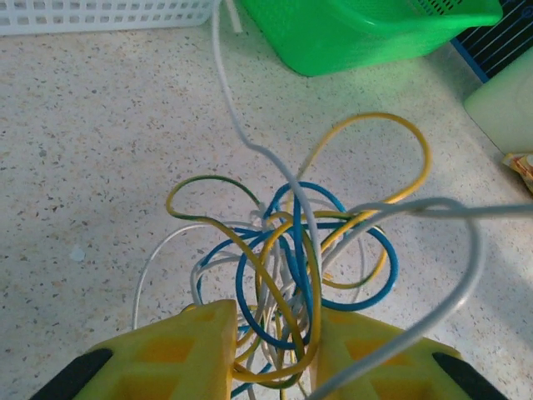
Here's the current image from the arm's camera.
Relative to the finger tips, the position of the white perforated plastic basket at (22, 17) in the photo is higher.
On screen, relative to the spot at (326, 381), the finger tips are higher.
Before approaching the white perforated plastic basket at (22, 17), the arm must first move 0.165 metres left and 0.084 metres up.
